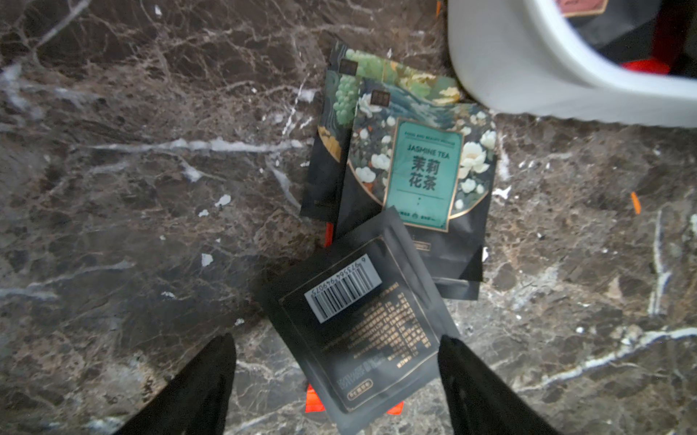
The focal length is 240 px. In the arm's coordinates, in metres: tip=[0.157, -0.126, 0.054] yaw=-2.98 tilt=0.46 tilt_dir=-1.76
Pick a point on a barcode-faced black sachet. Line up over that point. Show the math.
Barcode-faced black sachet: pixel (362, 320)
Spot straight below the gripper: (334, 319)
Gap right in the picture ≈ 0.014 m
Gap up in the picture ≈ -0.001 m
Picture right, in the arm's axes = (cos(yaw), sin(yaw)) = (cos(-2.98), sin(-2.98)) = (-0.987, -0.161)
Picture up, in the arm's axes = (-sin(yaw), cos(yaw)) = (0.161, -0.987)
Move = gap right × picture right + gap up × picture up = 0.014 × (-0.987, -0.161) + (-0.001) × (0.161, -0.987) = (-0.014, -0.001) m
New position = tip + move = (0.157, -0.126) + (-0.014, -0.001) = (0.143, -0.127) m
Length of the move = √((-0.014)² + (-0.001)²) = 0.014 m
Lined up already (within 0.02 m)? 0.014 < 0.02, so yes
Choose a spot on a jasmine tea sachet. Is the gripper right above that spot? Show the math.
Jasmine tea sachet: pixel (422, 169)
Spot straight below the gripper: (334, 319)
Gap right in the picture ≈ 0.046 m
Gap up in the picture ≈ 0.070 m
Picture right, in the arm's axes = (cos(yaw), sin(yaw)) = (cos(-2.98), sin(-2.98)) = (-0.987, -0.161)
Picture up, in the arm's axes = (-sin(yaw), cos(yaw)) = (0.161, -0.987)
Move = gap right × picture right + gap up × picture up = 0.046 × (-0.987, -0.161) + 0.070 × (0.161, -0.987) = (-0.034, -0.076) m
New position = tip + move = (0.157, -0.126) + (-0.034, -0.076) = (0.123, -0.202) m
Length of the move = √((-0.034)² + (-0.076)²) = 0.083 m
Lined up (within 0.02 m)? 0.083 ≥ 0.02, so no
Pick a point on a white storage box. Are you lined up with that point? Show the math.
White storage box: pixel (509, 75)
Spot straight below the gripper: (334, 319)
Gap right in the picture ≈ 0.078 m
Gap up in the picture ≈ 0.107 m
Picture right, in the arm's axes = (cos(yaw), sin(yaw)) = (cos(-2.98), sin(-2.98)) = (-0.987, -0.161)
Picture up, in the arm's axes = (-sin(yaw), cos(yaw)) = (0.161, -0.987)
Move = gap right × picture right + gap up × picture up = 0.078 × (-0.987, -0.161) + 0.107 × (0.161, -0.987) = (-0.060, -0.118) m
New position = tip + move = (0.157, -0.126) + (-0.060, -0.118) = (0.097, -0.244) m
Length of the move = √((-0.060)² + (-0.118)²) = 0.132 m
Lined up (within 0.02 m)? 0.132 ≥ 0.02, so no
